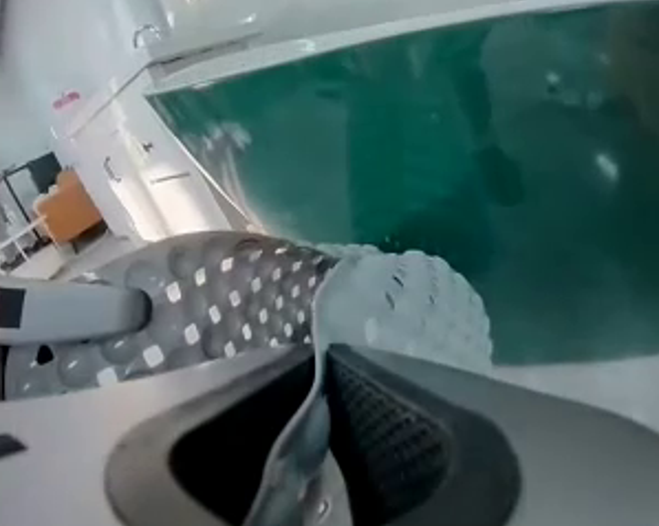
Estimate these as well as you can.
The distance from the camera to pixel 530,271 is 36.9 centimetres.
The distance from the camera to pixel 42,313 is 12.5 centimetres.
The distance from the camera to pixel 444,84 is 24.1 centimetres.
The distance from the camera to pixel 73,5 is 136.0 centimetres.
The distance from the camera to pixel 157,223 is 127.4 centimetres.
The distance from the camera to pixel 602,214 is 27.8 centimetres.
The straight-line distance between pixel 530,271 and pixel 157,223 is 131.2 centimetres.
